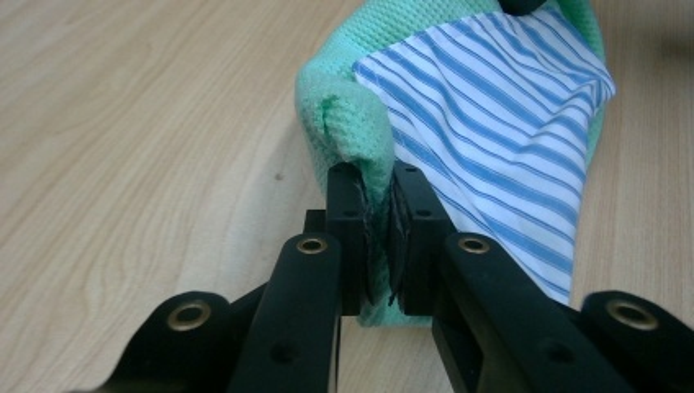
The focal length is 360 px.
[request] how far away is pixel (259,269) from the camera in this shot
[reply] 6.0 in
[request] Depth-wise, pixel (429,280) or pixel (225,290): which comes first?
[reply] Pixel (429,280)
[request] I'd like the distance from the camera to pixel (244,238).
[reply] 6.2 in
